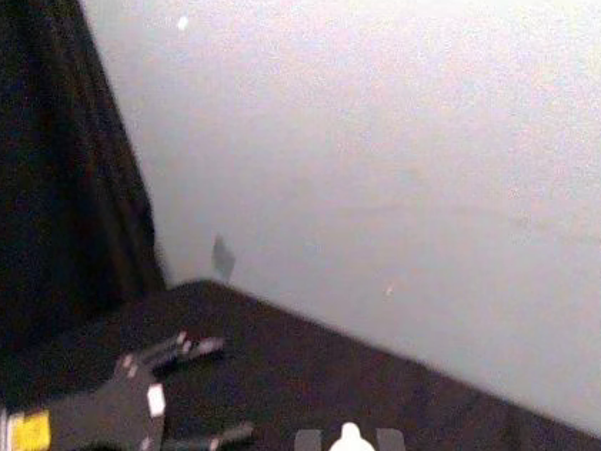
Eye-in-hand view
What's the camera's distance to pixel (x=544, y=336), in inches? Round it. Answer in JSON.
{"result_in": 18}
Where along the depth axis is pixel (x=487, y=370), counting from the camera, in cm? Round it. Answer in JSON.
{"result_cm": 52}
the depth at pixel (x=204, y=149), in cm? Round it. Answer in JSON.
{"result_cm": 78}
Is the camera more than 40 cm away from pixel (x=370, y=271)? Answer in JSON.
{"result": true}
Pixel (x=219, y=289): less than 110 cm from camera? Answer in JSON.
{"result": true}
